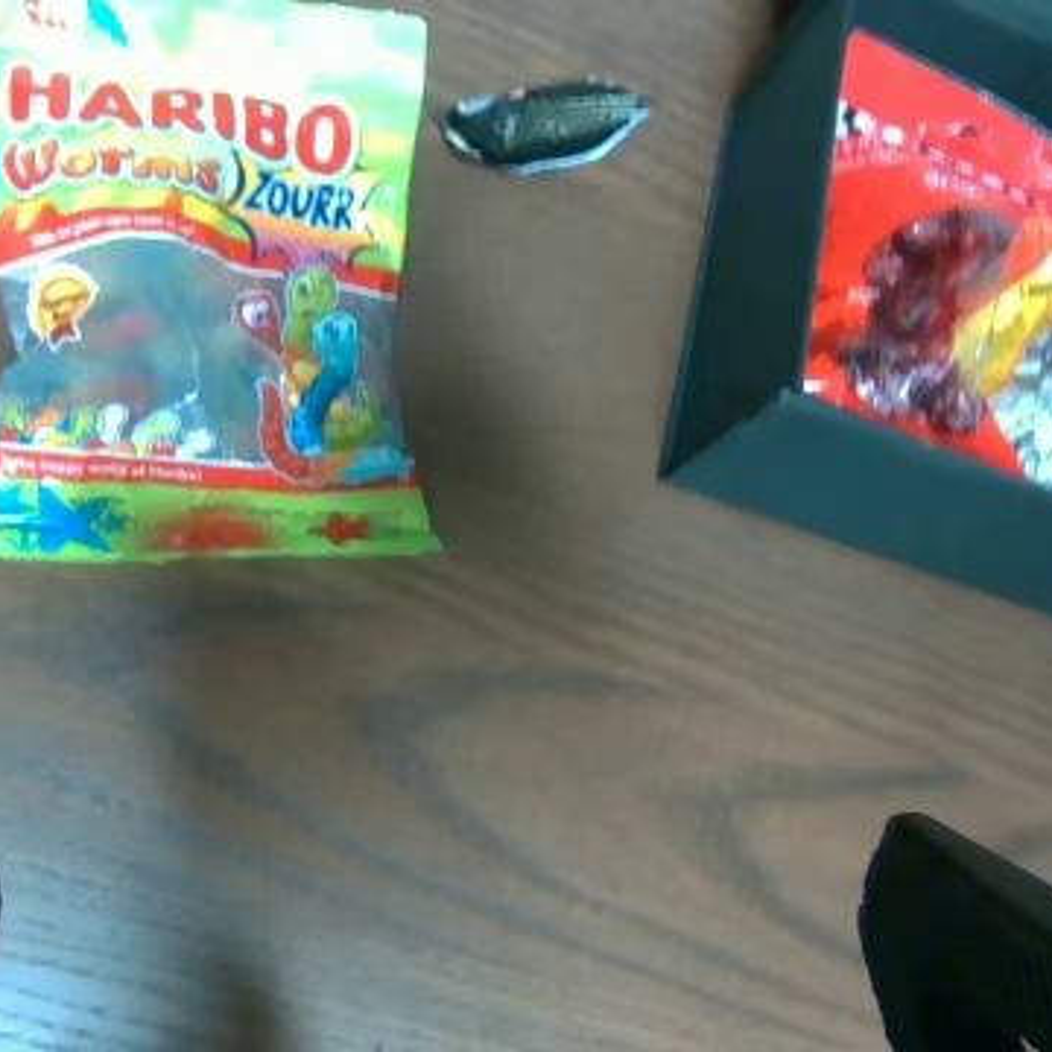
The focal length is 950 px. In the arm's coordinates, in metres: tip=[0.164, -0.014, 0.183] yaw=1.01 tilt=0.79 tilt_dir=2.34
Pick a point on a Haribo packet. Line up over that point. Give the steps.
Haribo packet: at (191, 127)
Spot straight below the gripper: (260, 839)
Offset right in the image ≈ -0.036 m
Offset up in the image ≈ 0.206 m
Image right, in the arm's axes = (cos(yaw), sin(yaw)) = (cos(1.01), sin(1.01)) = (0.532, 0.847)
Image up, in the arm's axes = (-sin(yaw), cos(yaw)) = (-0.847, 0.532)
Move = offset right · image right + offset up · image up = -0.036 · (0.532, 0.847) + 0.206 · (-0.847, 0.532) = (-0.194, 0.079) m
New position = tip + move = (0.164, -0.014) + (-0.194, 0.079) = (-0.030, 0.065) m
Distance to move = √((-0.194)² + 0.079²) = 0.209 m
Lined up before moving (within 0.02 m)? 0.209 ≥ 0.02, so no
